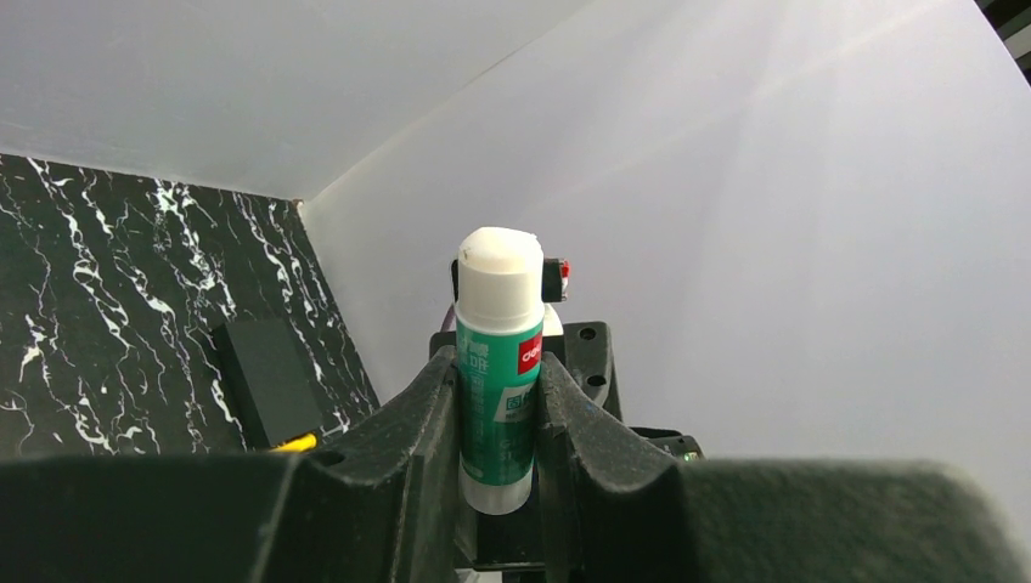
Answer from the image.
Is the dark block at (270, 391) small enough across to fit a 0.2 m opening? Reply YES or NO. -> YES
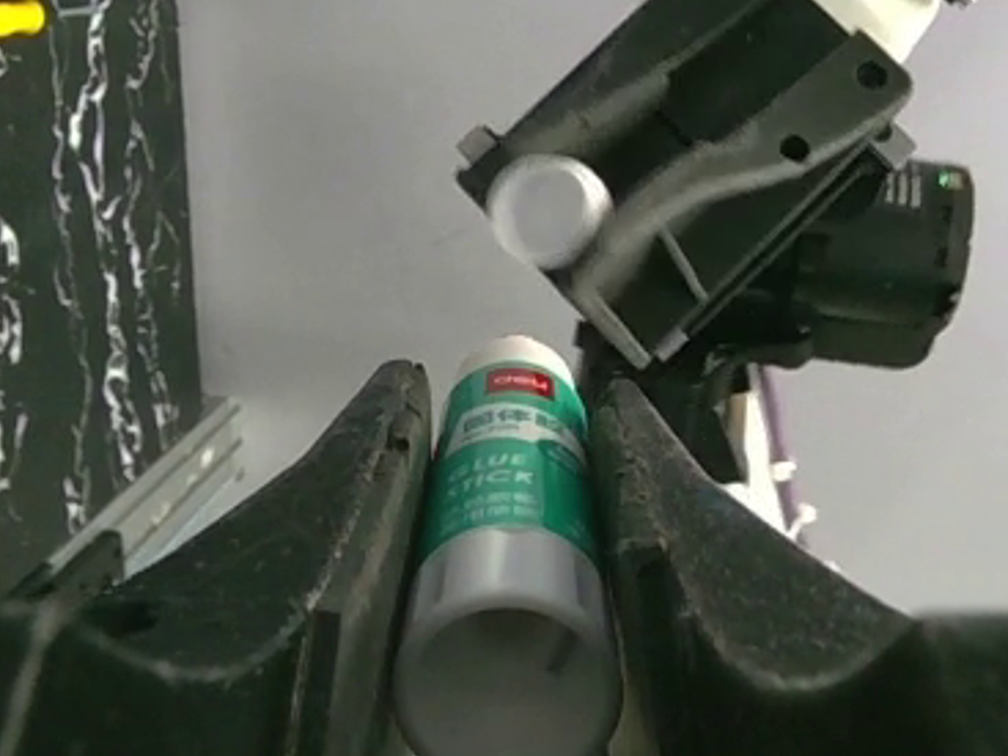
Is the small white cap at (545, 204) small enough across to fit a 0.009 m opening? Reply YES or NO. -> NO
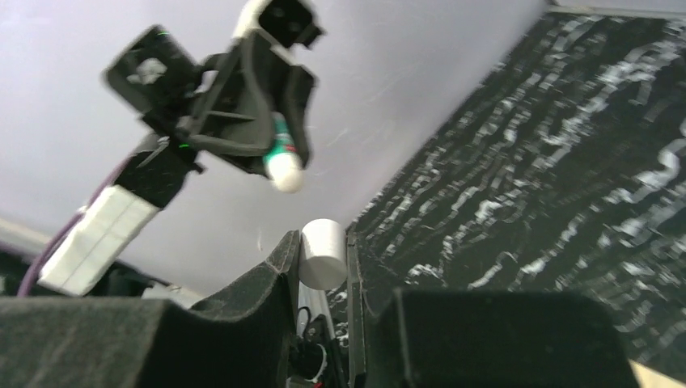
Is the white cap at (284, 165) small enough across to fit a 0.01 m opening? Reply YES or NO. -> NO
